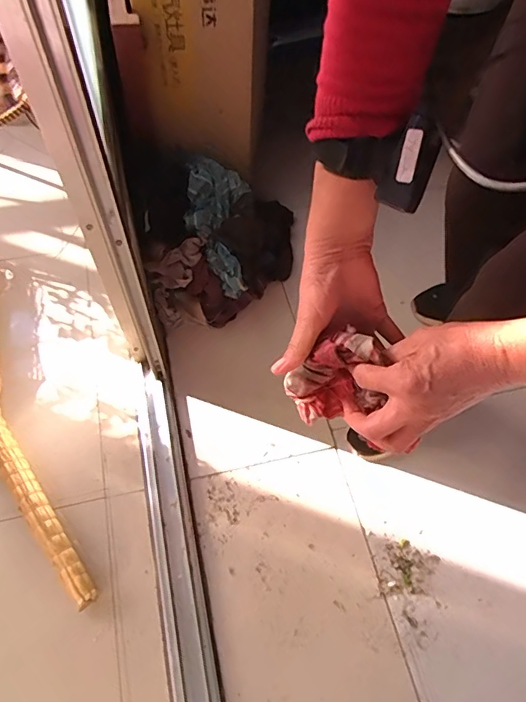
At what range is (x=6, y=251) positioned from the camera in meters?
1.046

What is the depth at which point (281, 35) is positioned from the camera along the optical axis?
40.81 inches

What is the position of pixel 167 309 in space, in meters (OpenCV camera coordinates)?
(-0.204, -0.088, 0.994)

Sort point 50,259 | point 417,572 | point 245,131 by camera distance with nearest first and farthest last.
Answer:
point 417,572 < point 245,131 < point 50,259

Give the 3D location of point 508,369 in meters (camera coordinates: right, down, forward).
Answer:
(0.190, 0.014, 0.360)

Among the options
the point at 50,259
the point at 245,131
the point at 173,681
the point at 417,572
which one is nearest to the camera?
the point at 173,681

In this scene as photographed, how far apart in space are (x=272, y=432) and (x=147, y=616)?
0.372 meters

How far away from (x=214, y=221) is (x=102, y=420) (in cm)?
45.4

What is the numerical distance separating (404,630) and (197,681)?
0.336 metres

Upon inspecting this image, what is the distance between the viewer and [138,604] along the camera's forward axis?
0.752 meters

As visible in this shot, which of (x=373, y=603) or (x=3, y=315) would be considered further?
(x=3, y=315)

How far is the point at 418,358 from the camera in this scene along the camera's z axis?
0.381 meters

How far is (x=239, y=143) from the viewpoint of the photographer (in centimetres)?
96.5

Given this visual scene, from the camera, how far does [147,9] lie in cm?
75.6

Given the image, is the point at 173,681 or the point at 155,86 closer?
the point at 173,681

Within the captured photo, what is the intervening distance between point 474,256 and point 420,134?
2.380ft

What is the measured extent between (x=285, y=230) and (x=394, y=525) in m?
0.709

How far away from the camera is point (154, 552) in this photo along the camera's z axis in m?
0.785

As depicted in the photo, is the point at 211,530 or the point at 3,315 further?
the point at 3,315

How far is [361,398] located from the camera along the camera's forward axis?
451mm

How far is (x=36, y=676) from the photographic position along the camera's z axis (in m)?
0.694

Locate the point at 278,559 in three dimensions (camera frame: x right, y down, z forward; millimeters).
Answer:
(27, 354, 792)

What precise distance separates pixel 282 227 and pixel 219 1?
1.558ft
